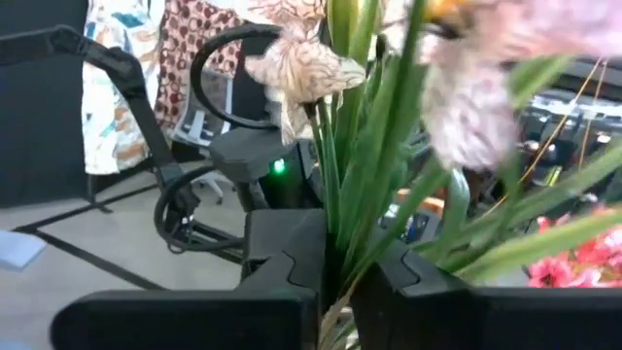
Estimate the real-world distance between pixel <121, 152> and pixel <100, 160>. Measure in m. No need to be exact. Leave out the unit.
=> 0.2
i need the depth for pixel <68, 300>
Measure in m. No need to be exact. Leave out the unit.
=> 1.5
I'd like the distance from the camera to pixel <37, 165>. Measure in m. No need to be exact. Leave out the unit.
=> 1.9
What's farther from the viewpoint: pixel <255, 285> or pixel <147, 241>?
=> pixel <147, 241>
Tell me the distance from the viewpoint to pixel <350, 234>. Measure in m. No need to be exact. Leave out the unit.
=> 0.1
How far does the camera sit from pixel <100, 160>? Measure in m. No need to be exact. Leave out the unit.
=> 2.2
Tell me if pixel <121, 152> is nearer to the camera than 1.2 m.
=> No
